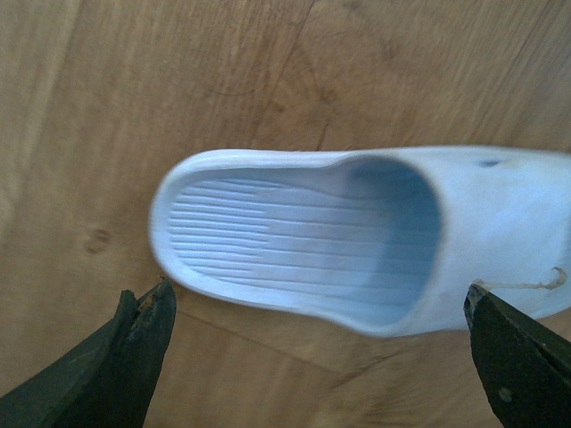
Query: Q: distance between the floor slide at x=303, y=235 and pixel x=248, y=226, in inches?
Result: Somewhere around 1.2 in.
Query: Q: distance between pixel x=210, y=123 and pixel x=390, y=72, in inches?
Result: Somewhere around 3.8 in.
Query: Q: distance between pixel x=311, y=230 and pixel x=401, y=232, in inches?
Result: Somewhere around 1.9 in.
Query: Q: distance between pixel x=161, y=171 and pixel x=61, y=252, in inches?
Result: Somewhere around 3.1 in.
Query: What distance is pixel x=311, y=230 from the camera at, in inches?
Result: Approximately 7.5 in.
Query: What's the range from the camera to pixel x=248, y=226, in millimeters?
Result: The depth is 191 mm.
